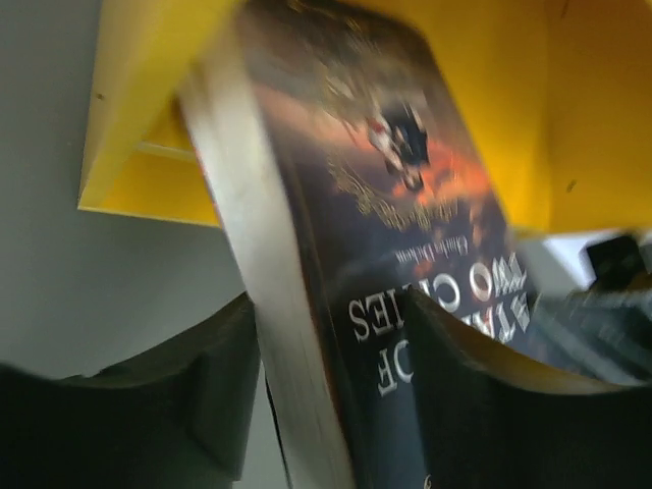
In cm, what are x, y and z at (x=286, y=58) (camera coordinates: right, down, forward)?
(-1.6, -6.7, 14.2)

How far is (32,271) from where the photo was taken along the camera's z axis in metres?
0.28

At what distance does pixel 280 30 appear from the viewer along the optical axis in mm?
145

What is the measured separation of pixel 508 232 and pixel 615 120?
0.20 metres

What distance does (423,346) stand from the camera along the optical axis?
11.4 cm

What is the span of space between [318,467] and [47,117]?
31.7cm

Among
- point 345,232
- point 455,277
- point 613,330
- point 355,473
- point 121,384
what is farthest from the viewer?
point 613,330

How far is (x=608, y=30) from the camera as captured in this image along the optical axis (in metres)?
0.31

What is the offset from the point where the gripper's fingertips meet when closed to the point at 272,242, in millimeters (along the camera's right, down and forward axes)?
(-19, -20, -26)

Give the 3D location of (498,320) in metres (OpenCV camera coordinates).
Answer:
(0.071, 0.032, 0.167)

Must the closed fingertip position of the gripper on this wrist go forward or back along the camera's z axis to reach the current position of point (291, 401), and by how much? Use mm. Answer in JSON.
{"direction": "back", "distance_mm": 24}

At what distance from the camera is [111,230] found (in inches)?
12.32

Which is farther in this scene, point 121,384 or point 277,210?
point 277,210

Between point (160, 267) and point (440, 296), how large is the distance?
25.8 cm

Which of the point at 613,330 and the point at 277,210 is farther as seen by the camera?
the point at 613,330

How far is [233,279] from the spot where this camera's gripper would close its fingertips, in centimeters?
23.7

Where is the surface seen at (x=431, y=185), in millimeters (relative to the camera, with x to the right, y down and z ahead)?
(43, -25, 169)

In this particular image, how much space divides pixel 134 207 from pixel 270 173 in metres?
0.23

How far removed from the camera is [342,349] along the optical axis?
11.9 cm

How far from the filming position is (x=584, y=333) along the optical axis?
0.622 ft

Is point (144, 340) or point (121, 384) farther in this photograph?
point (144, 340)

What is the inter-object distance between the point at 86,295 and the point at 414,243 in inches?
10.51

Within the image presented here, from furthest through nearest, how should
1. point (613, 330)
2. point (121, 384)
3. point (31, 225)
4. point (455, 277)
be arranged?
point (31, 225), point (613, 330), point (455, 277), point (121, 384)

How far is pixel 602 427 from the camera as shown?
1.65 inches

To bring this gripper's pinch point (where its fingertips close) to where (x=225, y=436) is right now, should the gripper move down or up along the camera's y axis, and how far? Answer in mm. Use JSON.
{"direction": "down", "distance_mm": 28}

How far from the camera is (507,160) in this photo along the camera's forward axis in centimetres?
29.7

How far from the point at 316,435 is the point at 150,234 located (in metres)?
0.27
